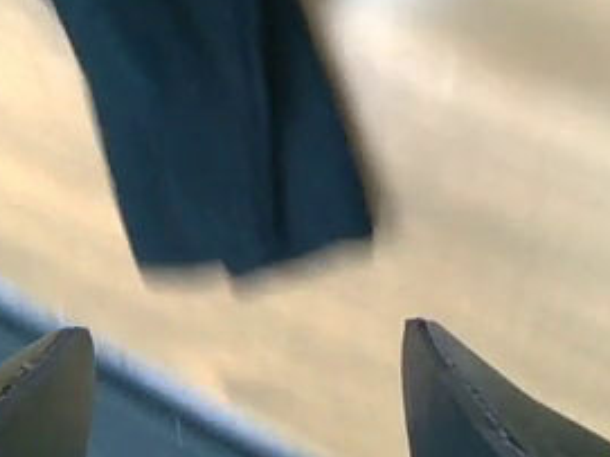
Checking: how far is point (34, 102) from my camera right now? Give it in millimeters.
Point (34, 102) sits about 265 mm away.
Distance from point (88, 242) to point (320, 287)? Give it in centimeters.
~8.1 cm
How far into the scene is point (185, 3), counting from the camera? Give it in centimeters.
Around 22.0 cm.
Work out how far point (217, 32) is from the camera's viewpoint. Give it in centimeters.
Point (217, 32) sits about 22.1 cm away.
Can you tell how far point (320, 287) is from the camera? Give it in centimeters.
Around 25.7 cm.
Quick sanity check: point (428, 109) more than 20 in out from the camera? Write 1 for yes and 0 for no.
0
